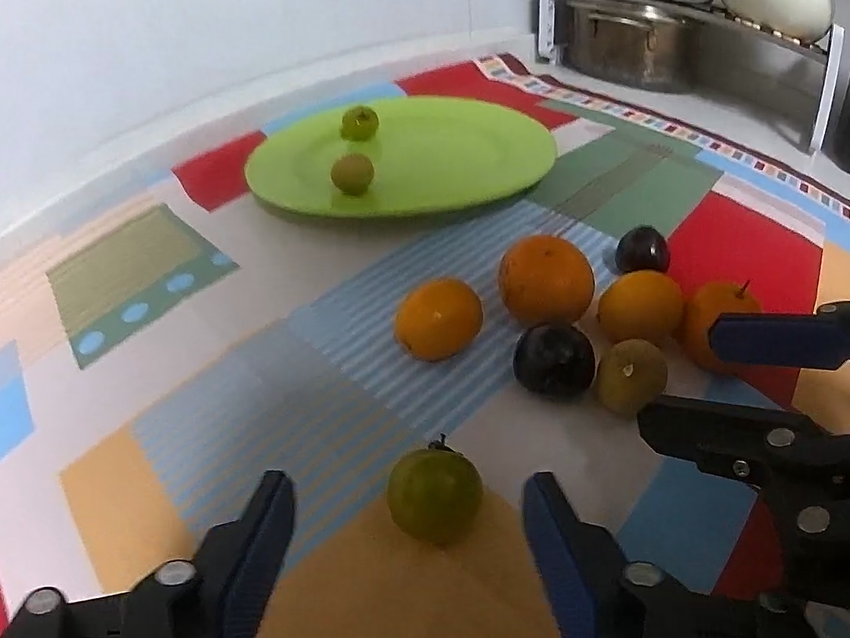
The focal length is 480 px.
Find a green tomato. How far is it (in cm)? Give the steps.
Position in the image: (433, 485)
Endpoints: (397, 461), (470, 526)
Apparent size = sqrt((470 - 397)^2 + (526 - 461)^2) = 98 px
Physical size: about 2.9 cm
Distance from the camera = focal length * physical size / apparent size = 480 * 2.9 / 98 = 14.2 cm
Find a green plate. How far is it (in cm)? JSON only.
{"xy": [437, 153], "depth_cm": 33.5}
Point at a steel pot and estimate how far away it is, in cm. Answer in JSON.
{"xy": [629, 43], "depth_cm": 45.7}
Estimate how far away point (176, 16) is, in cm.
28.1
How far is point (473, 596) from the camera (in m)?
0.130
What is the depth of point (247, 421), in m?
0.182
